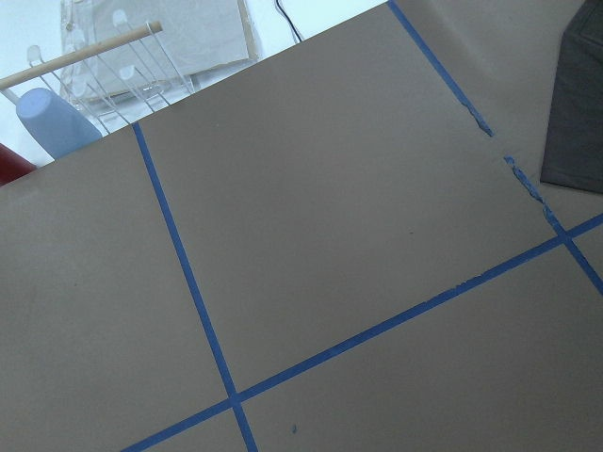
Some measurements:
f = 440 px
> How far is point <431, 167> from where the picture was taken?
It's roughly 21.0 inches from the lens.
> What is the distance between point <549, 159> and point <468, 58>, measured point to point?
Looks like 6.7 inches.
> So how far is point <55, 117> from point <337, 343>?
Around 18.8 inches, point to point.
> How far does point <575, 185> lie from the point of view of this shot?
Around 19.6 inches.
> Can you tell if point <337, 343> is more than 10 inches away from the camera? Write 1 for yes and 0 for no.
1
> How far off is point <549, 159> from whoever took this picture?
I'd estimate 20.2 inches.
